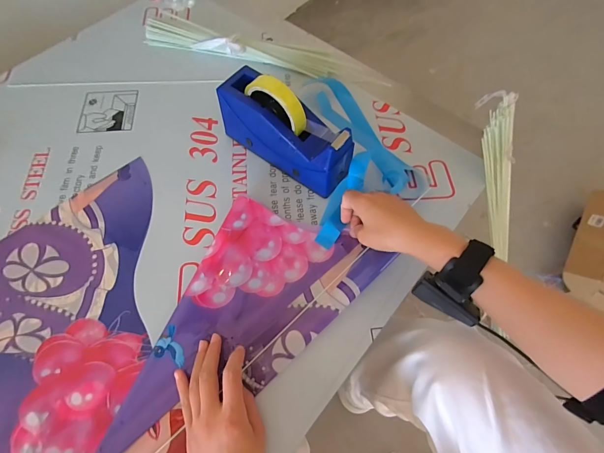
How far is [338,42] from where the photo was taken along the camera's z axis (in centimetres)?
141.6

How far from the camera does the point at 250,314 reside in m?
0.409

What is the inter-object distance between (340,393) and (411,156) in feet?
1.831

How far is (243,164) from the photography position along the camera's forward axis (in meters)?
0.516

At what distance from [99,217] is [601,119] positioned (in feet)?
5.995

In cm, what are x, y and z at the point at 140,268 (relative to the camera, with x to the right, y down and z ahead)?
(-21.7, 5.6, 43.8)

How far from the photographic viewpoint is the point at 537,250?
102.5 centimetres

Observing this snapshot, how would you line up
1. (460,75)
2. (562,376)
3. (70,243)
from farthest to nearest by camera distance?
(460,75) > (70,243) > (562,376)

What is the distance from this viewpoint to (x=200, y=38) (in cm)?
61.5

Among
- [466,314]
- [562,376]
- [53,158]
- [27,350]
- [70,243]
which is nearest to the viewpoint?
[562,376]

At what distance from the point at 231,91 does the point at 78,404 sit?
427 millimetres

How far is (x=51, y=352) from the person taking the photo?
39.4 cm

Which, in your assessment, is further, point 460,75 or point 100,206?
point 460,75

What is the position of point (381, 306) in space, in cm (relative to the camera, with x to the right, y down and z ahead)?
(10.2, 10.2, 41.6)

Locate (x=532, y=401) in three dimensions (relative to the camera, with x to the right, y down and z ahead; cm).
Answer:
(22.8, 17.2, 32.1)

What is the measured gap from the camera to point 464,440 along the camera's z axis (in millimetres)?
333

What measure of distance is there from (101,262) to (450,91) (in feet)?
4.574

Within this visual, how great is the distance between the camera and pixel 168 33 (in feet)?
2.077

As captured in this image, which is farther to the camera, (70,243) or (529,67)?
(529,67)

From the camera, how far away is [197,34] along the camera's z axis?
619mm

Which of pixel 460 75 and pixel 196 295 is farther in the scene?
pixel 460 75

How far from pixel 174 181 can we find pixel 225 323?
0.771 ft

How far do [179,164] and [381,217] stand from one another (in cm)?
33.1
